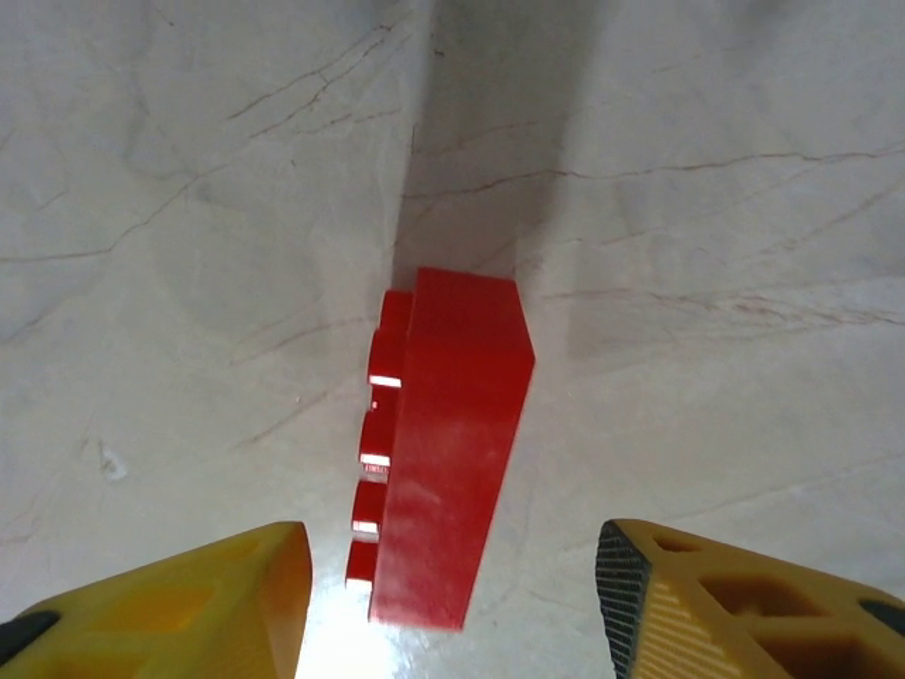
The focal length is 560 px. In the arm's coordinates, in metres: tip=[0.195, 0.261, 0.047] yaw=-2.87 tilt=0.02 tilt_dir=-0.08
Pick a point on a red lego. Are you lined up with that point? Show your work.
Red lego: pixel (439, 453)
Going straight down, the gripper lands at: (455, 532)
Gap right in the picture ≈ -0.002 m
Gap up in the picture ≈ 0.017 m
Picture right, in the arm's axes = (cos(yaw), sin(yaw)) = (cos(-2.87), sin(-2.87)) = (-0.963, -0.268)
Picture up, in the arm's axes = (-sin(yaw), cos(yaw)) = (0.268, -0.963)
Move = gap right × picture right + gap up × picture up = -0.002 × (-0.963, -0.268) + 0.017 × (0.268, -0.963) = (0.006, -0.016) m
New position = tip + move = (0.195, 0.261) + (0.006, -0.016) = (0.201, 0.245) m
Distance to move = √(0.006² + (-0.016)²) = 0.017 m
Lined up (within 0.02 m)? 0.017 < 0.02, so yes
